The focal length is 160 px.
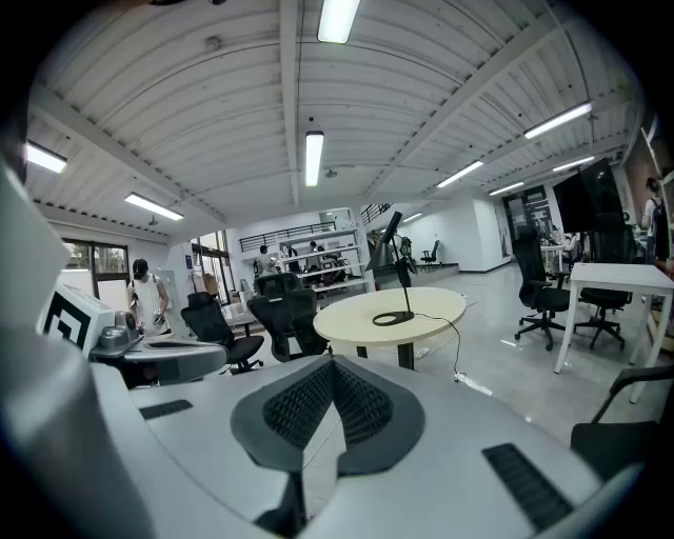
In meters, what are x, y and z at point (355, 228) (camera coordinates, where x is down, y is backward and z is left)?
(-1.186, -3.856, -0.547)

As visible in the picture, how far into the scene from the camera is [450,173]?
3276mm

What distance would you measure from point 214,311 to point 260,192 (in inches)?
102.17

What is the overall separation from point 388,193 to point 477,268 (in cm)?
380.2

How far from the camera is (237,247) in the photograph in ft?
21.364

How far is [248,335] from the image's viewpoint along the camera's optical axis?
1902 mm

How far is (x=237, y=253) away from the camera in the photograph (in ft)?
21.418

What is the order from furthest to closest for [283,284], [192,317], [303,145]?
[303,145]
[192,317]
[283,284]

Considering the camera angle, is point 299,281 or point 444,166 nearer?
point 299,281

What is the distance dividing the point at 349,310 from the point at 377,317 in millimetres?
341

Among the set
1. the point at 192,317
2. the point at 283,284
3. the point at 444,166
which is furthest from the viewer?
the point at 444,166

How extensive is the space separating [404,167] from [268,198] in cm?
323.8

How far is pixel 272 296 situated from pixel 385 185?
14.048 feet

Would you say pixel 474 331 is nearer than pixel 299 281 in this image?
No

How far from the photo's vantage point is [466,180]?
3432 millimetres

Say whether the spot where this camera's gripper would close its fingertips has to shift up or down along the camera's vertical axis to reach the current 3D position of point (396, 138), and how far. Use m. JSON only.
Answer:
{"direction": "up", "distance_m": 2.336}

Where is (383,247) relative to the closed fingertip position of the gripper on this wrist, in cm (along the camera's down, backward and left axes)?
(-19.2, -64.1, -25.1)

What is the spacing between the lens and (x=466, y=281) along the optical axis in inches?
149.13

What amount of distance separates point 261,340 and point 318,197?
368.8cm

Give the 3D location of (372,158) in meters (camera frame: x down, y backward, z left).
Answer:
(-2.256, -2.597, -0.741)

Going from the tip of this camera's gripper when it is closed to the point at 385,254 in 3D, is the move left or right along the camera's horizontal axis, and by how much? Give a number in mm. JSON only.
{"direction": "right", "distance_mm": 259}

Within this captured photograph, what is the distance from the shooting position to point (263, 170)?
233.3 centimetres

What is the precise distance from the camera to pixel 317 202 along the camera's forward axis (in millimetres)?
4101

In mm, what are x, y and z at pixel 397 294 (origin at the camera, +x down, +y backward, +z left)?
(154, -1334, -559)

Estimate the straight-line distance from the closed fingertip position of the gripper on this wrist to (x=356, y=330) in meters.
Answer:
0.730

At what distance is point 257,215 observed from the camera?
3.859 m

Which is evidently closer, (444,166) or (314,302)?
(314,302)
